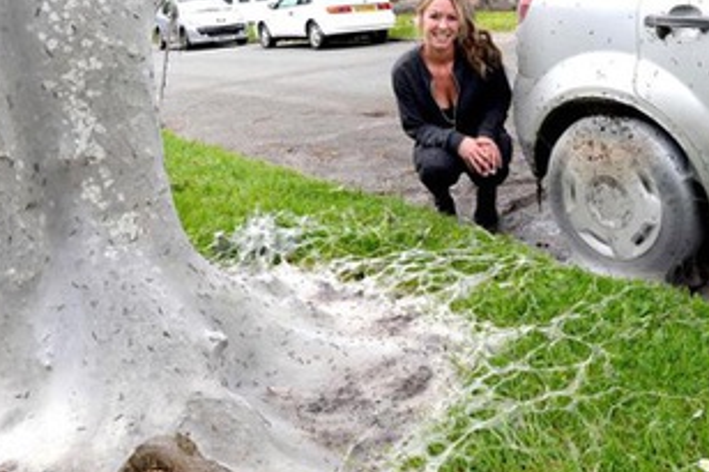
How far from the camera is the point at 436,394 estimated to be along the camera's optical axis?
2406 millimetres

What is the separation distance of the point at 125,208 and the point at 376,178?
317 cm

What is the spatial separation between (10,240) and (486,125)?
87.2 inches

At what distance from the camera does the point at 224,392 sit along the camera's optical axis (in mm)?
2212

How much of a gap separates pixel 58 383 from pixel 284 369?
0.60 metres

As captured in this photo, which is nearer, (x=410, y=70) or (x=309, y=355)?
(x=309, y=355)

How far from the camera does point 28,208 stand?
2176 mm

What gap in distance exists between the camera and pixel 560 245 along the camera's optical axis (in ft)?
12.3

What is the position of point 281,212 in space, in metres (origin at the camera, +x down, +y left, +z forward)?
(-0.13, 0.36, 4.27)

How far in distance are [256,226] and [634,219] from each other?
1802 millimetres

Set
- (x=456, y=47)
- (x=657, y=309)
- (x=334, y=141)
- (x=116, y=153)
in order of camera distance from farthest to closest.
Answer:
1. (x=334, y=141)
2. (x=456, y=47)
3. (x=657, y=309)
4. (x=116, y=153)

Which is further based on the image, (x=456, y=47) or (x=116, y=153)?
(x=456, y=47)

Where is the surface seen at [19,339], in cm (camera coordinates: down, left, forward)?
(25, 84, 226)

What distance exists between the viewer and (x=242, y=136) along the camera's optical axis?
24.7 feet

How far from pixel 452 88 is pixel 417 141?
30 centimetres

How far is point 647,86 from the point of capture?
110 inches

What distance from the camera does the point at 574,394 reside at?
226 centimetres

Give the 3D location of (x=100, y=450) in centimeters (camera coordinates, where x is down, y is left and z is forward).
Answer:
(49, 58, 206)

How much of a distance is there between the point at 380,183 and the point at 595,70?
2.35 m

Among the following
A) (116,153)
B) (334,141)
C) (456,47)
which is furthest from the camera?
(334,141)

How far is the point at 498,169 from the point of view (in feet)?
12.1

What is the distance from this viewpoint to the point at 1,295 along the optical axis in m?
2.25
